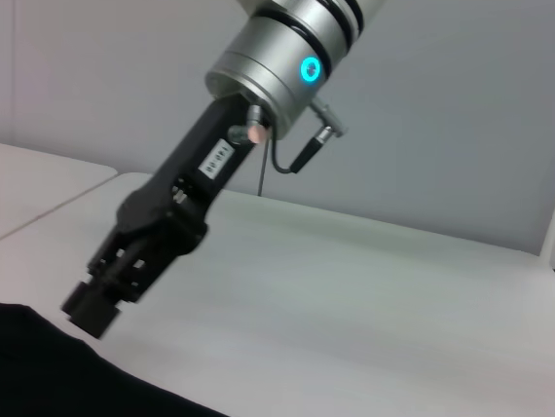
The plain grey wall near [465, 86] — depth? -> 75.5 centimeters
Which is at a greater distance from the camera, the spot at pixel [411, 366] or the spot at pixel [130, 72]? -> the spot at pixel [130, 72]
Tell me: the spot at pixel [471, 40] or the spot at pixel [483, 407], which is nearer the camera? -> the spot at pixel [483, 407]
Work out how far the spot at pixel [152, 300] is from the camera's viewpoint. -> 51.6 centimeters
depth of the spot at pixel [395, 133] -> 78.6 centimeters
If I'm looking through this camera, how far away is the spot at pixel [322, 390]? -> 43.0 centimeters
